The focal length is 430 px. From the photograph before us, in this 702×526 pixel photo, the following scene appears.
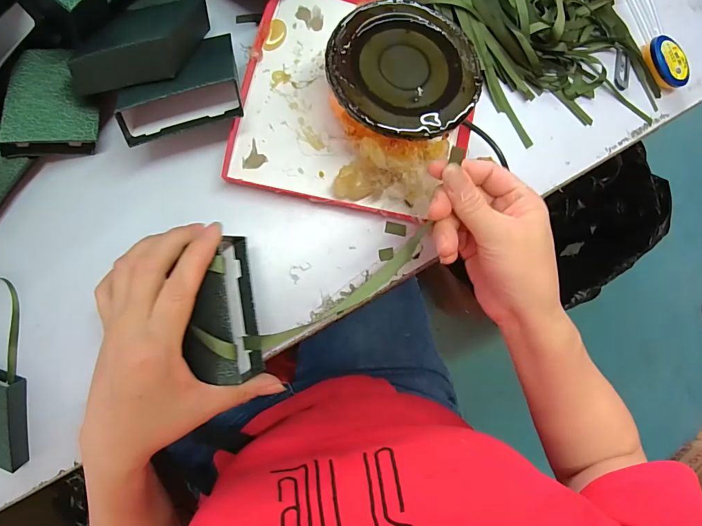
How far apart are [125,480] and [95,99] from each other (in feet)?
0.97

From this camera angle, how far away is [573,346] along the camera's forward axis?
0.27m

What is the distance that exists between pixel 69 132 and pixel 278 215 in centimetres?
19.7

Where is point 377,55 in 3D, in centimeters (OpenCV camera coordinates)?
(1.8, -15.5, 28.9)

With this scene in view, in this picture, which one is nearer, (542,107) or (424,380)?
(542,107)

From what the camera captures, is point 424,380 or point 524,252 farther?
point 424,380

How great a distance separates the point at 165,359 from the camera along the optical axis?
223 millimetres

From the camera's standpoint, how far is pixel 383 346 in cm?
49.7

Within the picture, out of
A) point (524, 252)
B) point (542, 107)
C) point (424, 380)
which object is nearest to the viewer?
point (524, 252)

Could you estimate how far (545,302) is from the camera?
26.2 cm

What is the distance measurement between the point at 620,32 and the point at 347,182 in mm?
416

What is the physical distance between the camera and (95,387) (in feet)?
0.76

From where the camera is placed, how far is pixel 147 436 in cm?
22.6

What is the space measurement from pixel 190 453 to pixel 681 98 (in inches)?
31.66

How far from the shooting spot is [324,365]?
19.83 inches

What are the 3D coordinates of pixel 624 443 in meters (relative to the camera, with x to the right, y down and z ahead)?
(0.235, 0.153, 0.286)

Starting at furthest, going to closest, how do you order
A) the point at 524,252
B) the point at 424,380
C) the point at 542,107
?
the point at 424,380, the point at 542,107, the point at 524,252

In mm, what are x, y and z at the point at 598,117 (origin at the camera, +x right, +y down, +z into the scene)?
(276, -169, 400)

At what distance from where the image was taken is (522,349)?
0.949 ft

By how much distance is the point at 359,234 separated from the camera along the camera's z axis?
0.36m

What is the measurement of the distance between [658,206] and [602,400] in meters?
0.71

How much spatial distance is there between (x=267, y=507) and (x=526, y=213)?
0.25 m
